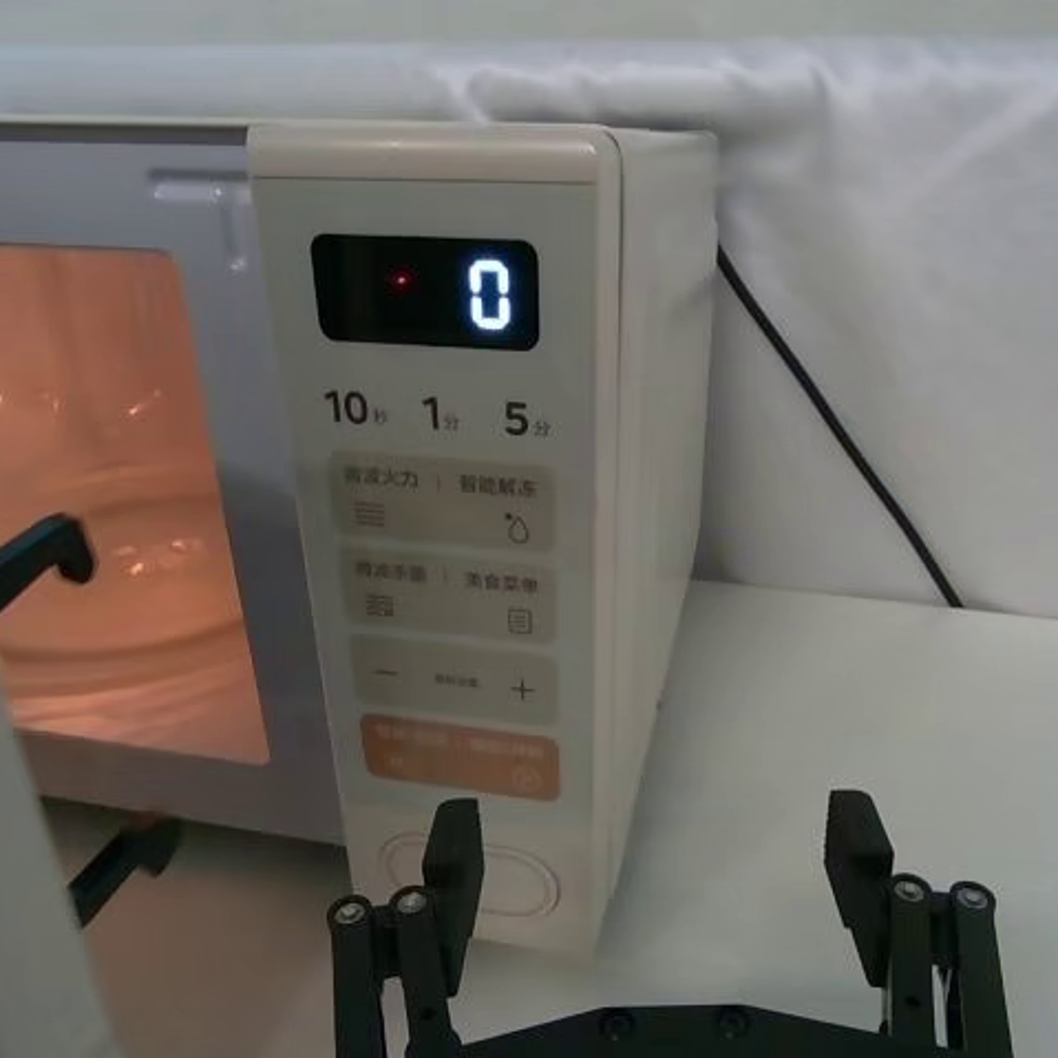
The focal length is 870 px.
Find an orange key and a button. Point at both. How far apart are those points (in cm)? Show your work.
Orange key: pixel (462, 756), depth: about 24.9 cm
Button: pixel (509, 889), depth: about 26.8 cm
Offset in the image plane: about 4.7 cm
Depth offset = 26.8 - 24.9 = 1.9 cm
Distance = sqrt(offset in the image plane^2 + depth offset^2) = sqrt(4.7^2 + 1.9^2) = 5.1 cm
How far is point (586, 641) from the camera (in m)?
0.226
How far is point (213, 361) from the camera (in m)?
0.214
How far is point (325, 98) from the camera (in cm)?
45.1
